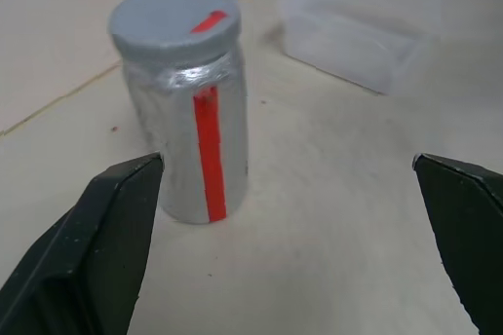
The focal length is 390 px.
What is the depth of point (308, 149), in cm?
23.9
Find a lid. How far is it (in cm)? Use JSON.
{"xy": [174, 18], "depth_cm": 14.6}
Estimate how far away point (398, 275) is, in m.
0.181
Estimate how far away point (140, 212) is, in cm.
8.6
